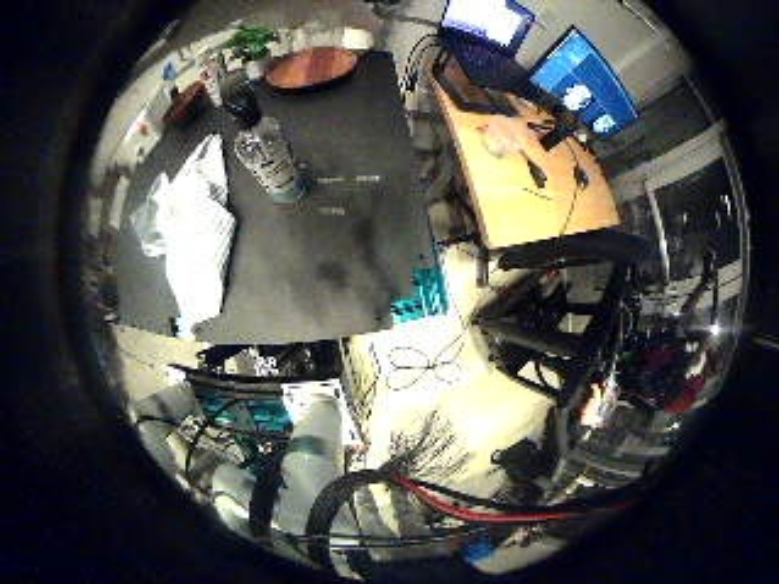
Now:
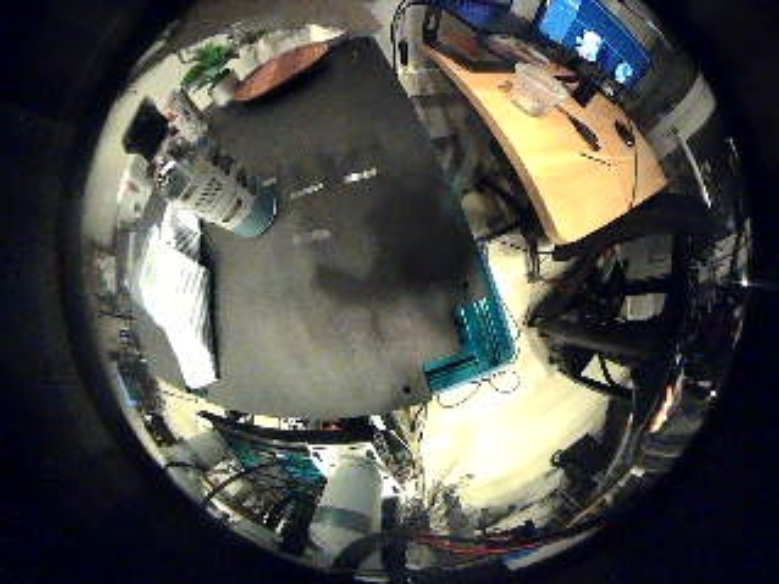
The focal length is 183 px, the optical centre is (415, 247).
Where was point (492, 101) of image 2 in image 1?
[466, 138]
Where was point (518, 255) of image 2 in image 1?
[471, 261]
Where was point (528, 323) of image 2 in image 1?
[473, 322]
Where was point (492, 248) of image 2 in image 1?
[449, 252]
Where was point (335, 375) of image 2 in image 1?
[328, 309]
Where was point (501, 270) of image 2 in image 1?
[455, 272]
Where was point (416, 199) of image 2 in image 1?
[397, 202]
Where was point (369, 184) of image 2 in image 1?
[369, 187]
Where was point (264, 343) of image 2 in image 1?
[274, 285]
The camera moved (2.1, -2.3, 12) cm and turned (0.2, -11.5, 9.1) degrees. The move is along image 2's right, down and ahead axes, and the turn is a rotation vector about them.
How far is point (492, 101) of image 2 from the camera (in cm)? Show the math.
In image 1: (466, 138)
Lens distortion: too large to triangulate
Estimated depth ≈ 28.3 cm
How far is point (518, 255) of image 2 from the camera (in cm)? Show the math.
In image 1: (471, 261)
Lens distortion: too large to triangulate
Estimated depth ≈ 99.2 cm
